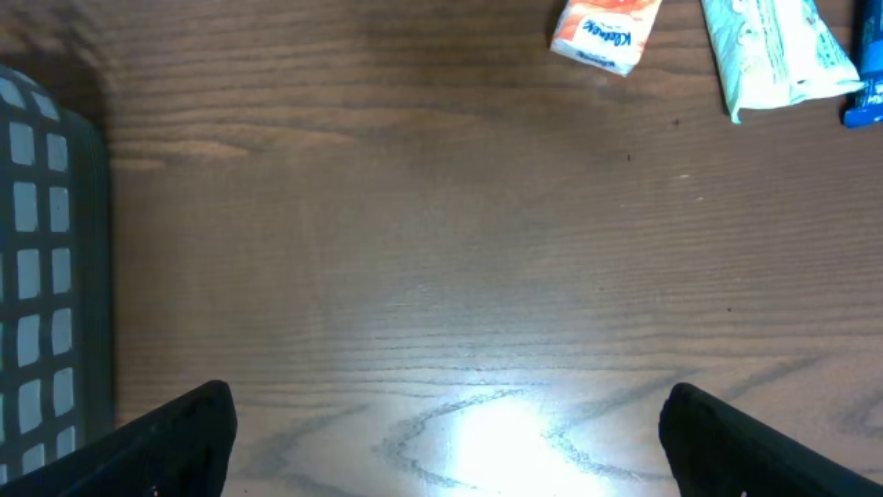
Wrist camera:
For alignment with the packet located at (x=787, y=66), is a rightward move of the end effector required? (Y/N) Y
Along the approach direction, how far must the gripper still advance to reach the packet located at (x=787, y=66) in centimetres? Approx. 22.0 cm
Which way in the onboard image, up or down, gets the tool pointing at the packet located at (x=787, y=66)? Up
